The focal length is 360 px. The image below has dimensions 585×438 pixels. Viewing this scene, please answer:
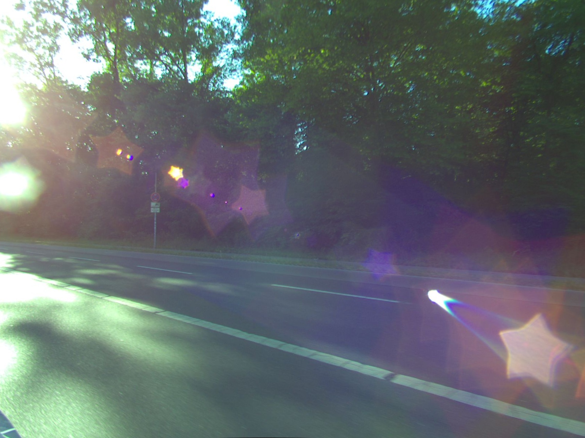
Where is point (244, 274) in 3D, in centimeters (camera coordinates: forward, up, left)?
(1033, -154, 138)

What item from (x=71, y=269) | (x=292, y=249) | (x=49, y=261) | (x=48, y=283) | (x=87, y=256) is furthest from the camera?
(x=292, y=249)

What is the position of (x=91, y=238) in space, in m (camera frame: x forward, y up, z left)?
(32.23, -1.74, 18.34)

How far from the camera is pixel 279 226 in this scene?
20337 mm

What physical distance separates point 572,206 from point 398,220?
20.1 feet

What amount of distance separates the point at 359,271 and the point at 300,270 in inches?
65.9

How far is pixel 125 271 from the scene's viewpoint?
36.4 feet

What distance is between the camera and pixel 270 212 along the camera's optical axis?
1896 cm

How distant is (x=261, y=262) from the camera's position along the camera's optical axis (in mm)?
13173

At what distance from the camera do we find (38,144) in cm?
4346

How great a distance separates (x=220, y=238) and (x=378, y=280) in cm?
1617

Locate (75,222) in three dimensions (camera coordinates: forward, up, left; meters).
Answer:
(35.93, -0.31, 22.16)

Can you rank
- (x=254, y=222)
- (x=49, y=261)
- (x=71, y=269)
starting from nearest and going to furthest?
(x=71, y=269) → (x=49, y=261) → (x=254, y=222)

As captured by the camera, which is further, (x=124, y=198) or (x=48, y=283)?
(x=124, y=198)

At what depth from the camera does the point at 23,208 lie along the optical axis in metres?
45.1

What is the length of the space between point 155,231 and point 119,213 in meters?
3.45

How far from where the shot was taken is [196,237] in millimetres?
25128

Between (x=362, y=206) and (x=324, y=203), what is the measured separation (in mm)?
1982

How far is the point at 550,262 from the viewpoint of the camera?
1249 cm

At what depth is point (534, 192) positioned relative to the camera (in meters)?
17.7

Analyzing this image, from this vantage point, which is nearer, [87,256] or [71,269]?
[71,269]

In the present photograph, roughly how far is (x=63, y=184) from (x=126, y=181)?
29.5 feet

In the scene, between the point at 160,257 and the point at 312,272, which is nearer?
the point at 312,272
